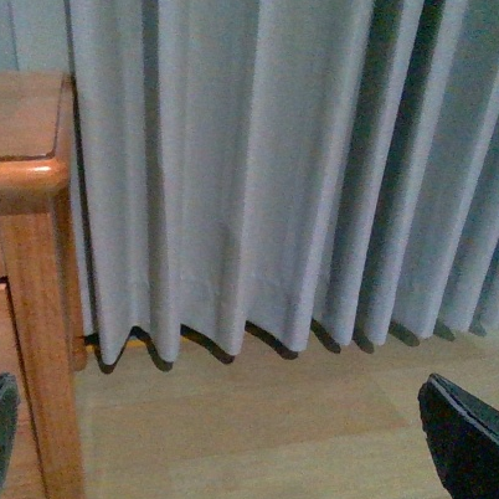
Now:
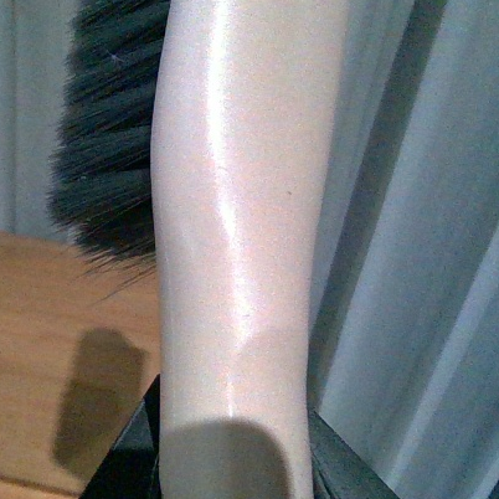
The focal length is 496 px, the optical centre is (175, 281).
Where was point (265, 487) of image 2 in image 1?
moved
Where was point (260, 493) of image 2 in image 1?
moved
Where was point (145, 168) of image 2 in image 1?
moved
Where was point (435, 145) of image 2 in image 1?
out of view
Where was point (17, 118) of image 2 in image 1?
out of view
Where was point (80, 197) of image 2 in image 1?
moved
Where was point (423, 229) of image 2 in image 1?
out of view
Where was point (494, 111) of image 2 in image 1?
out of view
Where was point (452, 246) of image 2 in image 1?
out of view
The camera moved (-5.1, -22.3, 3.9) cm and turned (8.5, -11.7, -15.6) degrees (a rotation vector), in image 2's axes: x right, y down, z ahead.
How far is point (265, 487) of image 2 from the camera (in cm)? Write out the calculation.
Same point in image 1: it moved, so can't triangulate
Depth by eye ≈ 6.8 cm
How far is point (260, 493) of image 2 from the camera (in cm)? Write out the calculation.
Same point in image 1: it moved, so can't triangulate
Depth by eye ≈ 6.7 cm
